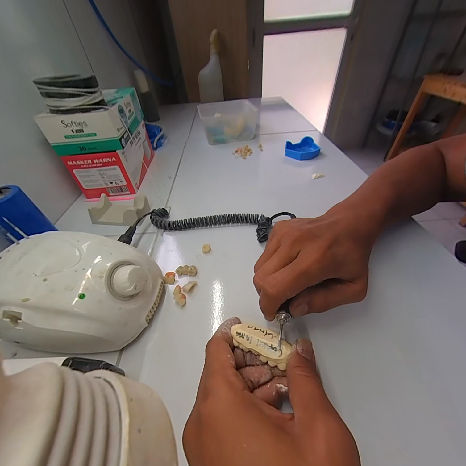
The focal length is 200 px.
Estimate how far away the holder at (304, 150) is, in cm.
49.8
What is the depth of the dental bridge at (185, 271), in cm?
26.5
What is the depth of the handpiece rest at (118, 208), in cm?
35.2
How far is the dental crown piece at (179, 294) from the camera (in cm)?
24.1
